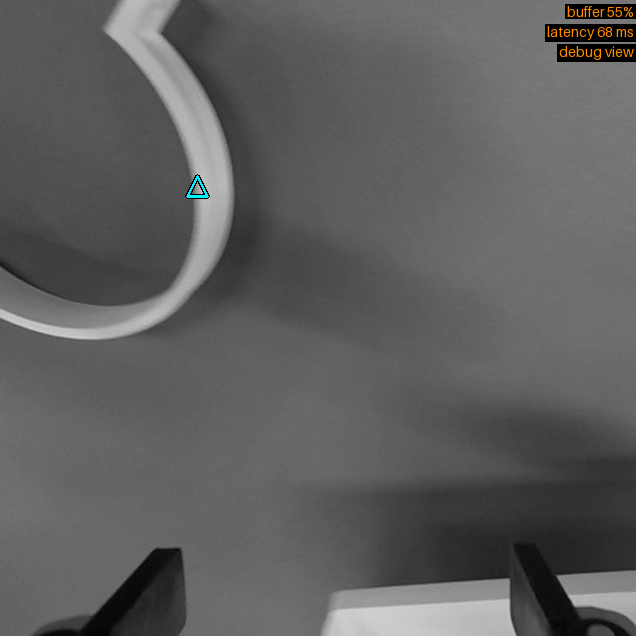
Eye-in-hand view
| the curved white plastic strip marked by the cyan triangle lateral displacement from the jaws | Left: 70 mm. |
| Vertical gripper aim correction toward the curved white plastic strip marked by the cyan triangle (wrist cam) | Up. |
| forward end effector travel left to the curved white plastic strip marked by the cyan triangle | 81 mm. |
